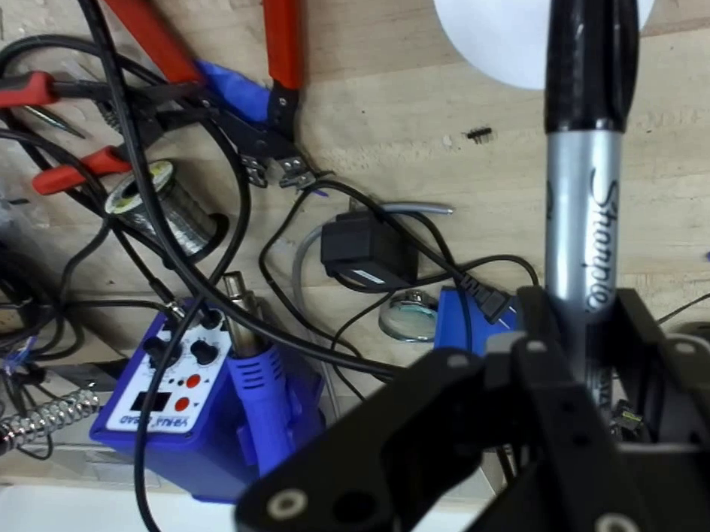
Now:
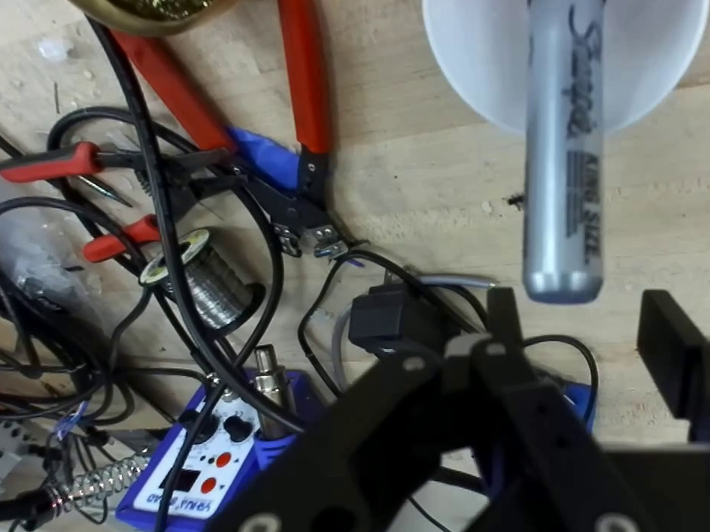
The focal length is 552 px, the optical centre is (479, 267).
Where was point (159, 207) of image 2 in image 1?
[129, 138]
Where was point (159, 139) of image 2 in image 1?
[124, 70]
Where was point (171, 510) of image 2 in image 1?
[149, 429]
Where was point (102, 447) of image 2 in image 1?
[40, 385]
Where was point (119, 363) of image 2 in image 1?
[68, 297]
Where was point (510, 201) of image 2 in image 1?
[469, 135]
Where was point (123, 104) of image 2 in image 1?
[82, 34]
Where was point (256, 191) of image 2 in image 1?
[226, 123]
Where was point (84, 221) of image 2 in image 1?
[31, 152]
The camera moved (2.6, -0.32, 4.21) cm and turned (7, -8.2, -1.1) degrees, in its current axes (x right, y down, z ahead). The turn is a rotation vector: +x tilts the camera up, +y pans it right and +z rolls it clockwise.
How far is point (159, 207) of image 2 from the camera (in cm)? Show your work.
Match in image 1: (129, 138)
Lens distortion: small
Without the rotation = (129, 138) rotated by (-7, 8.2, 1.1) degrees = (238, 209)
Disparity in x = 238 - 159 = 79 px
Pixels from centre = 238 - 479 = -241 px
Depth = (focal length × move right - pixels from centre × move ahead) / disparity = (552 × 2.6 - (-241) × 4.21) / 79 = (1435.2 - (-1014.61)) / 79 = 2449.81 / 79 = 31.0 cm
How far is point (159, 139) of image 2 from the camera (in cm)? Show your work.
Match in image 1: (124, 70)
Lens distortion: small
Without the rotation = (124, 70) rotated by (-7, 8.2, 1.1) degrees = (239, 149)
Disparity in x = 239 - 159 = 80 px
Pixels from centre = 239 - 479 = -240 px
Depth = (focal length × move right - pixels from centre × move ahead) / disparity = (552 × 2.6 - (-240) × 4.21) / 80 = (1435.2 - (-1010.4)) / 80 = 2445.6 / 80 = 30.6 cm
